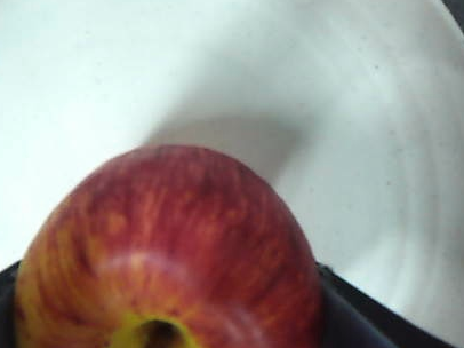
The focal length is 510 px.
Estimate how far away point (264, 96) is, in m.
0.15
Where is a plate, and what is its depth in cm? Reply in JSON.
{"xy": [22, 41], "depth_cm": 15.5}
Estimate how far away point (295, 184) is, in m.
0.16
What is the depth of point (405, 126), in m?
0.14
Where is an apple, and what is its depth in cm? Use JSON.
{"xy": [169, 282], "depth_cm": 9.3}
